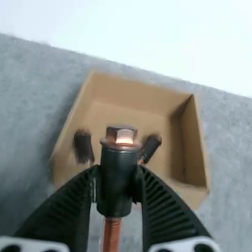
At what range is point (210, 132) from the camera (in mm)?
382

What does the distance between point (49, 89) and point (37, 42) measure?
0.159 meters

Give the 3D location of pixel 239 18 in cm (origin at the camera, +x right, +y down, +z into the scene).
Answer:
(19.7, -18.7, 41.1)

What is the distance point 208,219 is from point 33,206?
0.190 metres

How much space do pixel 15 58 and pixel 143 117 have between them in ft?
0.802

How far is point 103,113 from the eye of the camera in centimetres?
37.2

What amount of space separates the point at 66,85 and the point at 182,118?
199 millimetres

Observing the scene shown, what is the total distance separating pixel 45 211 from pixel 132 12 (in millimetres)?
418

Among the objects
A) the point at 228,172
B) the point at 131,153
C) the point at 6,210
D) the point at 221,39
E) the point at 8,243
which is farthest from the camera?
the point at 221,39

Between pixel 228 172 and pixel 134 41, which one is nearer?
pixel 228 172

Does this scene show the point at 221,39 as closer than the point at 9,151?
No

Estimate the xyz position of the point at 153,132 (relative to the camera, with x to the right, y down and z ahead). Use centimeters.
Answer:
(4.2, 0.9, 36.8)

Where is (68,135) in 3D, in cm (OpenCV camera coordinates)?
(-6.8, 1.1, 27.8)

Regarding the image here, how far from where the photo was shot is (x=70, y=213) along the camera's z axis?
8.8cm

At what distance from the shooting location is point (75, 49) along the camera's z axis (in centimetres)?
48.1

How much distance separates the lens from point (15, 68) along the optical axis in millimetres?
394

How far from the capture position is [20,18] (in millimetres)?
453

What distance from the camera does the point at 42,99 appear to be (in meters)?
0.355

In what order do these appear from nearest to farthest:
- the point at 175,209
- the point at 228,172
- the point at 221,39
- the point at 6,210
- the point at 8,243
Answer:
the point at 8,243 → the point at 175,209 → the point at 6,210 → the point at 228,172 → the point at 221,39

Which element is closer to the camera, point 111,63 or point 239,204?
point 239,204

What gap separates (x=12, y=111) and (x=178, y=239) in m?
0.304

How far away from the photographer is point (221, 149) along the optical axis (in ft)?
1.169

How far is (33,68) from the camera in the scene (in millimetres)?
407
